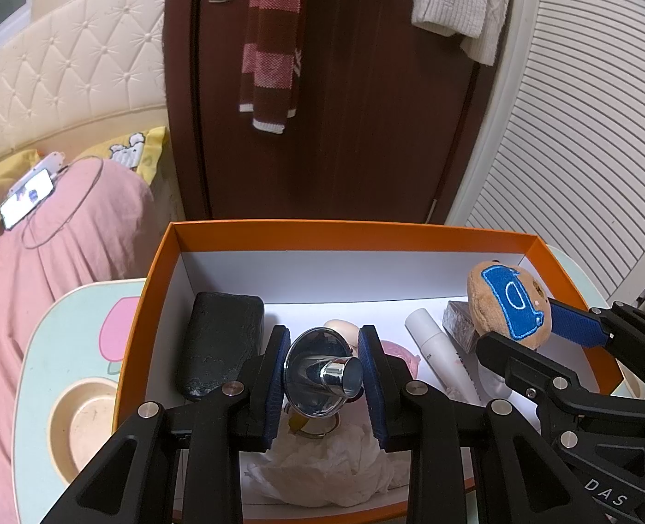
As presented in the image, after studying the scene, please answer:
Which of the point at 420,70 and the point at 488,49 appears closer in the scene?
the point at 488,49

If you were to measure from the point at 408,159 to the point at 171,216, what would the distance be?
0.631m

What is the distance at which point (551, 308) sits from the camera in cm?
11.8

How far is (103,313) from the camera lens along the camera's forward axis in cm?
15.2

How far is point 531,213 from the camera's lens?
55.8 centimetres

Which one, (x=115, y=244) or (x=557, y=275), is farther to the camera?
(x=115, y=244)

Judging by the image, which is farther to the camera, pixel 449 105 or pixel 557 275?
pixel 449 105

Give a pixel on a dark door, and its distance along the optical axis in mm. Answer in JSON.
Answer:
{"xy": [348, 110], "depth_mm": 584}

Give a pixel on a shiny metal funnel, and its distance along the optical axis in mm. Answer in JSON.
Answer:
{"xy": [320, 375], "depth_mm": 89}

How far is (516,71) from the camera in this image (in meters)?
0.477

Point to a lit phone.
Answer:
[27, 197]

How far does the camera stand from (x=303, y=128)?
0.602 metres

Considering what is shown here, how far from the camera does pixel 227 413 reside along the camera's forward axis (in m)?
0.064

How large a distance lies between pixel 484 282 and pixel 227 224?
0.124 meters

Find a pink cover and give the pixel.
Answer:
[48,248]

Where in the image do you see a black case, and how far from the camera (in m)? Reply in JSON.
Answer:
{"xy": [221, 345], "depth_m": 0.121}

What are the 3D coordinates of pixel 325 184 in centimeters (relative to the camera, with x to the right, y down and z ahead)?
(0.8, -20.3, 72.3)

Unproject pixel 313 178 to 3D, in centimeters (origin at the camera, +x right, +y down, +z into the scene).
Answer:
(-2.3, -21.3, 70.5)

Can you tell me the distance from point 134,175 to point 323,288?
481mm

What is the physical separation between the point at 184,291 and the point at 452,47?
29.28 inches

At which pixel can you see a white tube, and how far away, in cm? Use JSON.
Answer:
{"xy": [435, 347], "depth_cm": 15.2}

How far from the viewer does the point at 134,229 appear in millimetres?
390

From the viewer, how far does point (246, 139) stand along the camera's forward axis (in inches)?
23.38
